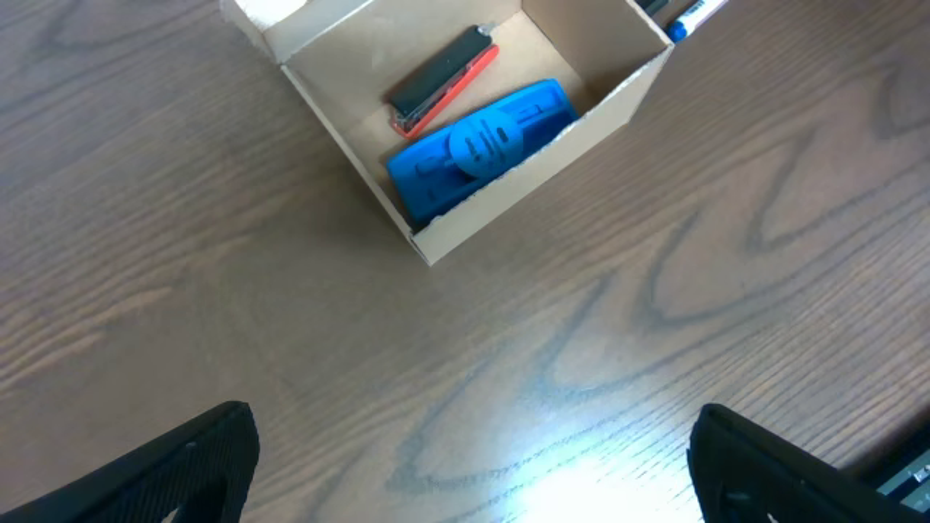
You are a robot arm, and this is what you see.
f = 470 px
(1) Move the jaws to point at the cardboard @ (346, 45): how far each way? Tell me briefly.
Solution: That's 7.8 cm to the left and 6.5 cm up.
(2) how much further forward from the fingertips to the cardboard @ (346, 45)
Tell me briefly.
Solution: Roughly 26.1 cm.
